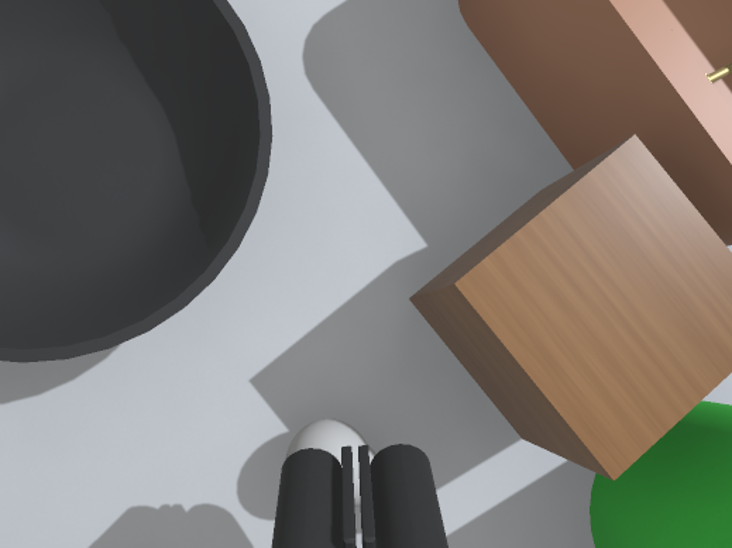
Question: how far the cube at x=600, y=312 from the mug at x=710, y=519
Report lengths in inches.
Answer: 2.0

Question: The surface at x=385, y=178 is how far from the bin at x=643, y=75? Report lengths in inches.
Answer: 2.9

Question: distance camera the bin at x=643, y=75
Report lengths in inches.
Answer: 5.6

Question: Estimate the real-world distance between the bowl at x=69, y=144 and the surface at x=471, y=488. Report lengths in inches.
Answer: 5.9

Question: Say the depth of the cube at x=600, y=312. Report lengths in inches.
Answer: 5.2

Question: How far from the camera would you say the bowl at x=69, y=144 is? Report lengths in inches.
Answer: 6.7

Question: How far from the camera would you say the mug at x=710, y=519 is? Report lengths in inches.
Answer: 5.2

